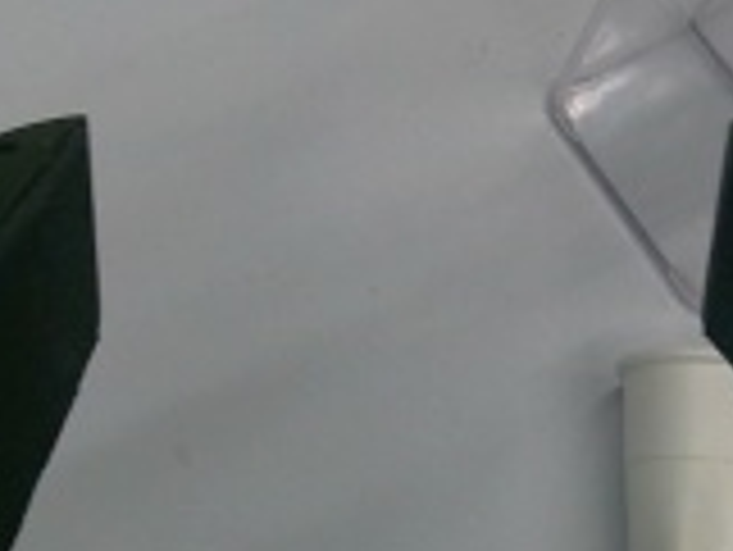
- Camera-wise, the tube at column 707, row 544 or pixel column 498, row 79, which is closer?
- the tube at column 707, row 544
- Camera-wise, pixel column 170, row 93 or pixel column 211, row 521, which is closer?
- pixel column 211, row 521
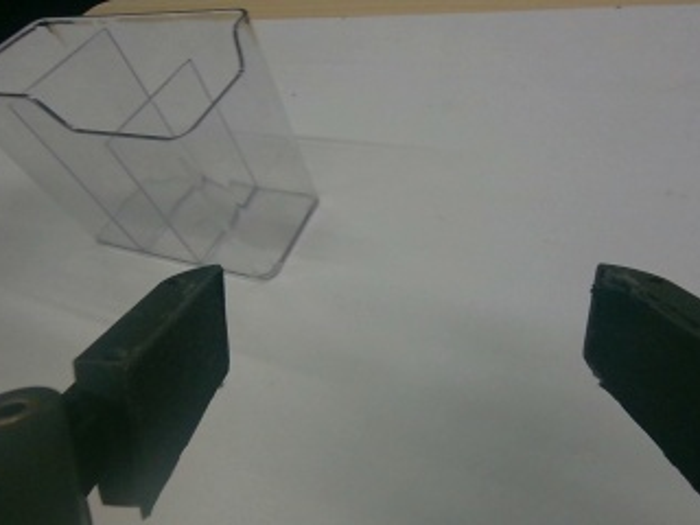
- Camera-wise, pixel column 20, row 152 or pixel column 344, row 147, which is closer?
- pixel column 20, row 152
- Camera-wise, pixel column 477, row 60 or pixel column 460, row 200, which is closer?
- pixel column 460, row 200
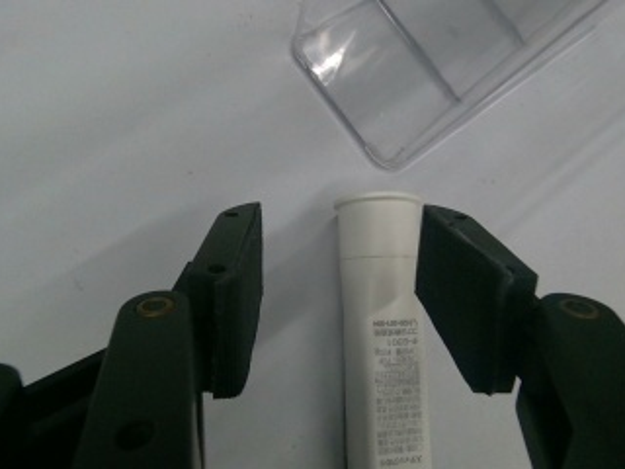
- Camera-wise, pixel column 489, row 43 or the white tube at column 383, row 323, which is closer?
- the white tube at column 383, row 323
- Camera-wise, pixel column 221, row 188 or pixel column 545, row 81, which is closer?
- pixel column 221, row 188
